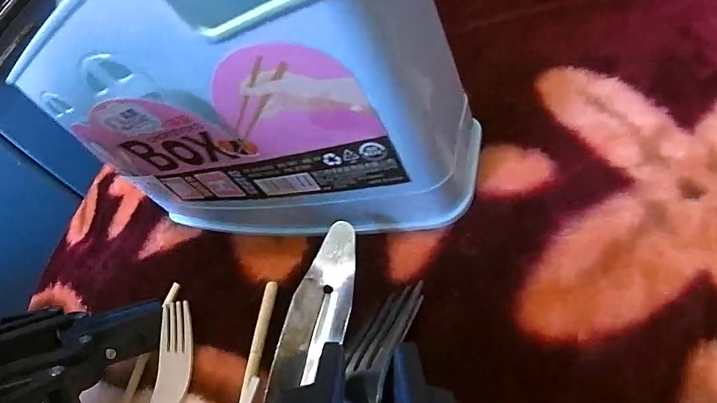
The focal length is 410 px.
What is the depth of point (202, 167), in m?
0.155
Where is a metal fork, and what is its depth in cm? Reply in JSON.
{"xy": [377, 341], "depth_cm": 13.6}
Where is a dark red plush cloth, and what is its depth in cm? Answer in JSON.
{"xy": [663, 284], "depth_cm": 11.0}
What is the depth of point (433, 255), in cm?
15.3
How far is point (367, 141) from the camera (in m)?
0.125
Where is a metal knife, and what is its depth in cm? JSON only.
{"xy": [318, 314], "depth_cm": 14.5}
